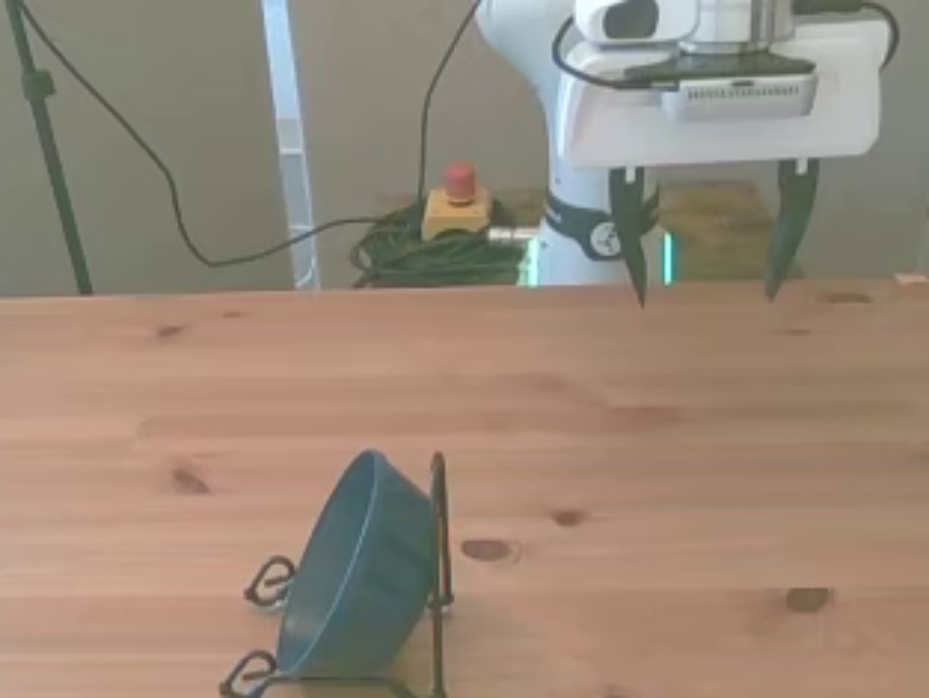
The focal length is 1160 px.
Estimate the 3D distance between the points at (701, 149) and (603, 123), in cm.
6.3
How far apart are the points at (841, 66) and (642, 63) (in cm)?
12.0
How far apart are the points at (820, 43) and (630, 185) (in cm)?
13.7
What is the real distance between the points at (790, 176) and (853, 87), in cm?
6.4
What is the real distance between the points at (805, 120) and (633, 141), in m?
0.104
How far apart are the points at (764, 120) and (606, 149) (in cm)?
9.6
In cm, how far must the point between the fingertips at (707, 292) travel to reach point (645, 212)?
7.8
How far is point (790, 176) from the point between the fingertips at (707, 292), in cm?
9.4
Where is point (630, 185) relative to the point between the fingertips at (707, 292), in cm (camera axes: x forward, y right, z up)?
-4.4, -5.9, 6.4
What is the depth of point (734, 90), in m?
0.700
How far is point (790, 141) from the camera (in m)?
0.711
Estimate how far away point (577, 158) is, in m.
0.718
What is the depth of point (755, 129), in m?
0.708
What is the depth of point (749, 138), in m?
0.710
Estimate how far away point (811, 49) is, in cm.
68.5
